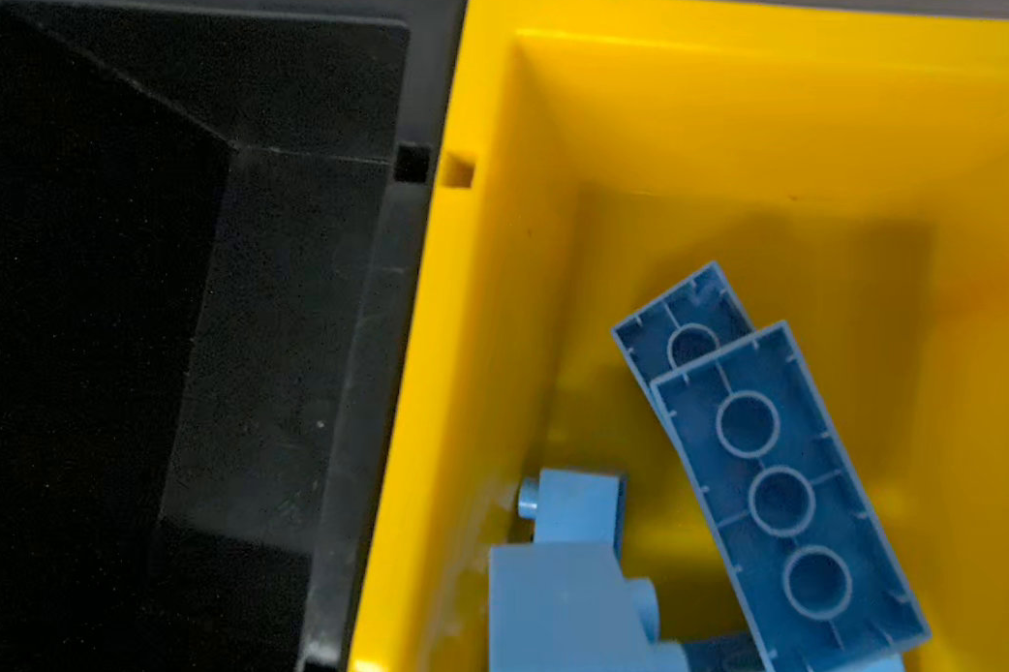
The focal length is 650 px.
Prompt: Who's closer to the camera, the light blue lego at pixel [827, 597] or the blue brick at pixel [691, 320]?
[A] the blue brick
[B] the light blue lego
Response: B

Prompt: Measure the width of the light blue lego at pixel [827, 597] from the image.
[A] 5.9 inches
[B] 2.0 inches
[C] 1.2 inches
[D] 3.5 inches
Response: C

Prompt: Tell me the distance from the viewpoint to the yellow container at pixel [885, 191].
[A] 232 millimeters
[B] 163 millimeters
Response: B

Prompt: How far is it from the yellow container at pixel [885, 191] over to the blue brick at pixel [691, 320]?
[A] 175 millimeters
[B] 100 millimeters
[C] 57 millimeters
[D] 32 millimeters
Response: C

